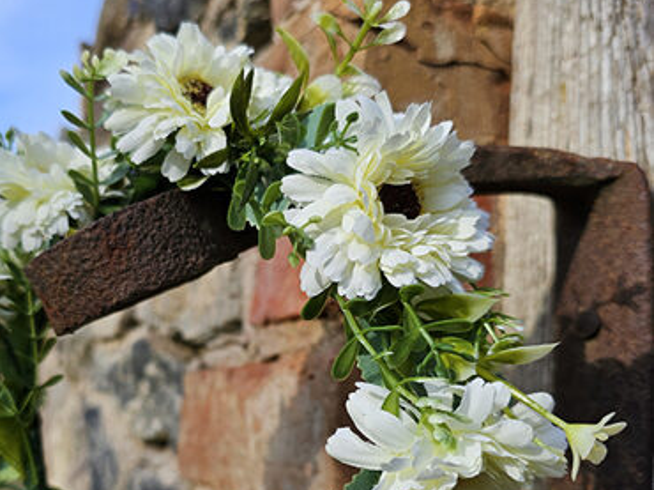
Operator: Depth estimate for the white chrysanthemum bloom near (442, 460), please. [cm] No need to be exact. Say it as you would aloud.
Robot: twenty-three centimetres
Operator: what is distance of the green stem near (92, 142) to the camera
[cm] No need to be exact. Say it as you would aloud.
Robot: thirty-one centimetres
